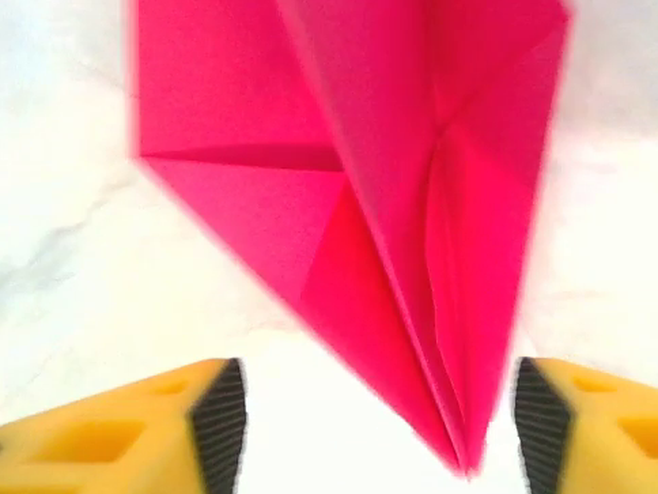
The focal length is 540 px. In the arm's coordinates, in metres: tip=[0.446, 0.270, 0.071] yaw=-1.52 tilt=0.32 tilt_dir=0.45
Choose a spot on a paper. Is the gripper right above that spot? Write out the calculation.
Paper: pixel (352, 18)
Spot straight below the gripper: (407, 273)
Offset right in the picture ≈ -0.008 m
Offset up in the picture ≈ 0.065 m
Picture right, in the arm's axes = (cos(yaw), sin(yaw)) = (cos(-1.52), sin(-1.52)) = (0.051, -0.999)
Picture up, in the arm's axes = (-sin(yaw), cos(yaw)) = (0.999, 0.051)
Move = offset right × picture right + offset up × picture up = -0.008 × (0.051, -0.999) + 0.065 × (0.999, 0.051) = (0.065, 0.011) m
Goal = tip + move = (0.446, 0.270) + (0.065, 0.011) = (0.511, 0.281) m
Length of the move = √(0.065² + 0.011²) = 0.066 m
Lined up (within 0.02 m)? 0.066 ≥ 0.02, so no
